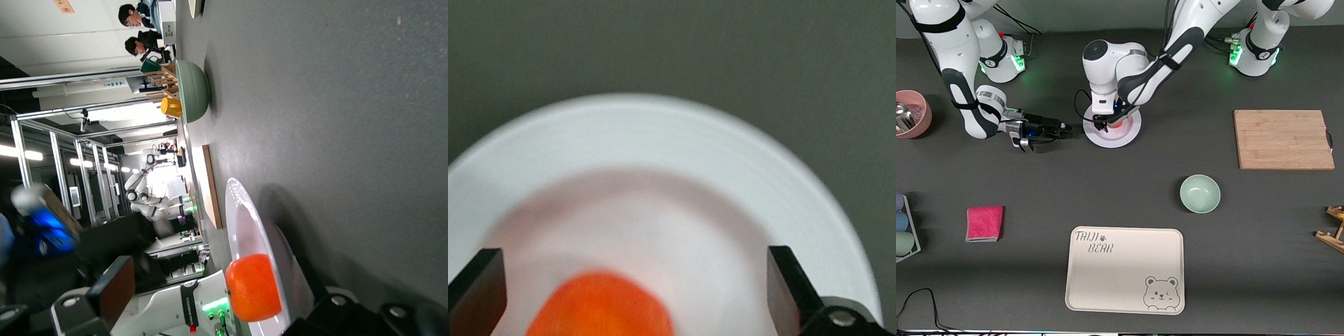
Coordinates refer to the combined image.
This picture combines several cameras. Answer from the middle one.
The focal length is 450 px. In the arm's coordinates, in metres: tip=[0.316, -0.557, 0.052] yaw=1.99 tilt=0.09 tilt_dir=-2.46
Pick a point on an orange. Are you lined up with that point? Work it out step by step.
Orange: at (595, 329)
Where the gripper would land: (647, 235)
Offset right in the picture: about -0.017 m
Offset up in the picture: about -0.023 m
Picture right, in the arm's axes = (cos(yaw), sin(yaw)) = (cos(1.99), sin(1.99)) = (-0.407, 0.913)
Picture up, in the arm's axes = (-sin(yaw), cos(yaw)) = (-0.913, -0.407)
Move = offset right * picture right + offset up * picture up = -0.017 * (-0.407, 0.913) + (-0.023) * (-0.913, -0.407) = (0.028, -0.006) m
Goal = tip + move = (0.316, -0.557) + (0.028, -0.006) = (0.344, -0.563) m
Distance to move = sqrt(0.028^2 + (-0.006)^2) = 0.029 m
Lined up (within 0.02 m)? 0.029 >= 0.02, so no
